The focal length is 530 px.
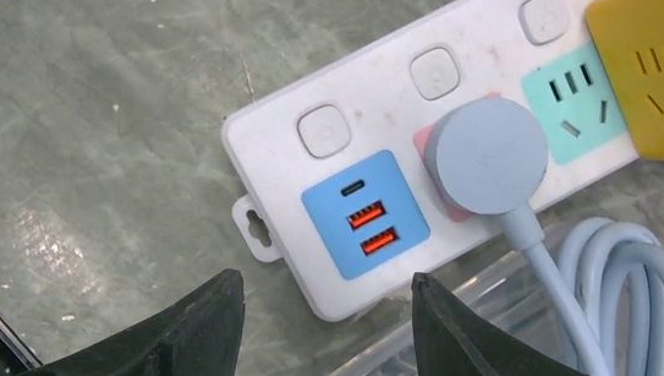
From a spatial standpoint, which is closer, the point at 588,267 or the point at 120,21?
the point at 588,267

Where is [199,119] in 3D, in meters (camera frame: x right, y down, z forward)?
(-0.052, -0.027, 0.211)

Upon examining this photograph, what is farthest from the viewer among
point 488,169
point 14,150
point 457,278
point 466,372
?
point 457,278

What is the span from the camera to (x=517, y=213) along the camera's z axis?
168mm

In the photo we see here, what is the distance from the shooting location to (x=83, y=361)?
0.268 ft

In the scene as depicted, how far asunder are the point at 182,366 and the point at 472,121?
11.2cm

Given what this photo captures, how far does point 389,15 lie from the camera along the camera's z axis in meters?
0.226

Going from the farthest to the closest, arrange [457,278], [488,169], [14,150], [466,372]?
1. [457,278]
2. [14,150]
3. [488,169]
4. [466,372]

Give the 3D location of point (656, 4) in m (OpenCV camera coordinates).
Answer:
(0.091, -0.051, 0.148)

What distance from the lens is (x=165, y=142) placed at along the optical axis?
20.9cm

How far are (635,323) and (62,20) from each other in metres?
0.235

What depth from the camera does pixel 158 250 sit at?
0.680 ft

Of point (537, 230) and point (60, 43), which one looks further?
point (60, 43)

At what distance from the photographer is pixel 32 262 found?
0.199 metres

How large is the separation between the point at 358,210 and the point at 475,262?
0.077m

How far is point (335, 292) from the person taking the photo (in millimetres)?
179

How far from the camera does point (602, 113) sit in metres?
0.185

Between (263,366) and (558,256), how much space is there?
12.1 cm

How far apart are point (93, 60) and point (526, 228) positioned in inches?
6.64

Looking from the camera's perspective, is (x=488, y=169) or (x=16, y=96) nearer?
(x=488, y=169)

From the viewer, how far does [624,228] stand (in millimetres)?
176

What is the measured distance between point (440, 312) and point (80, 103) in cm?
16.3

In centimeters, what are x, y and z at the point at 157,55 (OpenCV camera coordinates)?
(-6.7, -5.1, 20.9)
